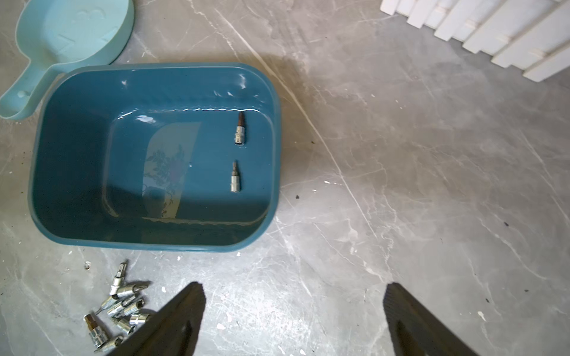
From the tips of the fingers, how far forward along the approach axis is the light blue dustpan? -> 10.8 in
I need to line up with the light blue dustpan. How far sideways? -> Left by 12.3 in
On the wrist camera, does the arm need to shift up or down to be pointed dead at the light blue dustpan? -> Up
